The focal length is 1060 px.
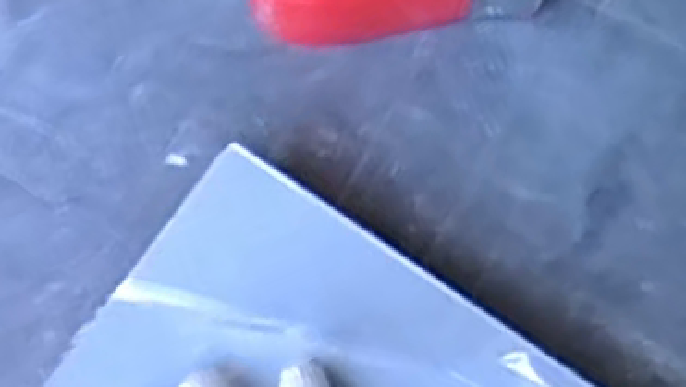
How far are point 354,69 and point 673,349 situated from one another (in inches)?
8.52

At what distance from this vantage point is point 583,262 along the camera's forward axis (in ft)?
1.784

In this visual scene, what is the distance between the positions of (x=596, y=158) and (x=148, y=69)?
24.1 cm

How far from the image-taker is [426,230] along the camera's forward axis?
54.7 centimetres

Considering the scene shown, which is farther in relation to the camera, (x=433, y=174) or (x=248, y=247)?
(x=433, y=174)

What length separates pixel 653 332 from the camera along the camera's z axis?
1.745ft

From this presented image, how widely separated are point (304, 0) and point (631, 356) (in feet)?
0.787

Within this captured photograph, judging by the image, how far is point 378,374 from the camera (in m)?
0.477

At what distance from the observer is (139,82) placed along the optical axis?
0.558 meters

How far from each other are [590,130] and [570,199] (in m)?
0.040

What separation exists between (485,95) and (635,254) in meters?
0.113

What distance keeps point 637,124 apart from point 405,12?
13.9 cm

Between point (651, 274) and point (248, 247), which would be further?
point (651, 274)

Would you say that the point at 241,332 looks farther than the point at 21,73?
No

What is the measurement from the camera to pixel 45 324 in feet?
1.717

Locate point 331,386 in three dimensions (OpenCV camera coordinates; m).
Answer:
(-0.005, 0.084, 0.469)

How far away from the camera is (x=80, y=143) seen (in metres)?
0.549

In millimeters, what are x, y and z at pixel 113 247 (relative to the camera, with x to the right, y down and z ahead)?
(-114, 27, 535)

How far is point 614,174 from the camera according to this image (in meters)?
0.557

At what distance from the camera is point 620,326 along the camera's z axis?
0.532m

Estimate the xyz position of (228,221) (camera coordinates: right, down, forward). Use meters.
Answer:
(-0.053, 0.013, 0.494)
